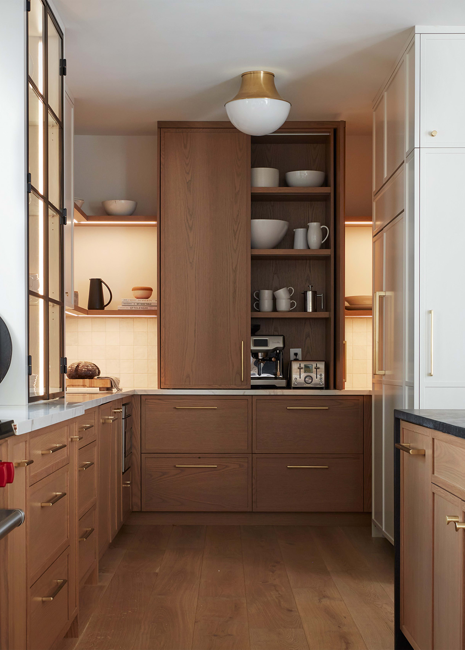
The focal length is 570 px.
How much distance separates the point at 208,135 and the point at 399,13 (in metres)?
1.50

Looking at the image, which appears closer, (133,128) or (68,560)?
(68,560)

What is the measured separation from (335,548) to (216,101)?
2.77 m

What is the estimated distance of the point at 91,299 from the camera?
3.95m

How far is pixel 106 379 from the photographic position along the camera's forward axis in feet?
11.7

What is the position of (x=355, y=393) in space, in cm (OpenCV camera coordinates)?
(79, 44, 362)

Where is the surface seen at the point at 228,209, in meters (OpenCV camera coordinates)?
(-0.03, -0.76, 3.76)

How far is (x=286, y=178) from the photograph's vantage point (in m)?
3.92

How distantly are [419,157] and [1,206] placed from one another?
6.04ft

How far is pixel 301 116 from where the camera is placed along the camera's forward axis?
384 cm

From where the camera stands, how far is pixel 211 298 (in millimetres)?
3754

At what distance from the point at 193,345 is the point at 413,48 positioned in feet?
6.94

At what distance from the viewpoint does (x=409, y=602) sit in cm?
192

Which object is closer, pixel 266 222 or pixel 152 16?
pixel 152 16

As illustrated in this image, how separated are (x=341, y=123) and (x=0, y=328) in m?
2.74

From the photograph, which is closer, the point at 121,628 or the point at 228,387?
the point at 121,628

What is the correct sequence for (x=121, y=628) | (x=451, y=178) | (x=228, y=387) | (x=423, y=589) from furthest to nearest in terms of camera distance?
(x=228, y=387) → (x=451, y=178) → (x=121, y=628) → (x=423, y=589)

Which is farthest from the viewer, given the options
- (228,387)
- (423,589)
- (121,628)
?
(228,387)

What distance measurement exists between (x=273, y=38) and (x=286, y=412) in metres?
2.14

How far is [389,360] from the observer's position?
122 inches

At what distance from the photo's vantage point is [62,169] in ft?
8.95

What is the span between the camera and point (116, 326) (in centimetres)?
419

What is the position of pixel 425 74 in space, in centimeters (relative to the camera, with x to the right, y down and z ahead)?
(90, -117, 264)
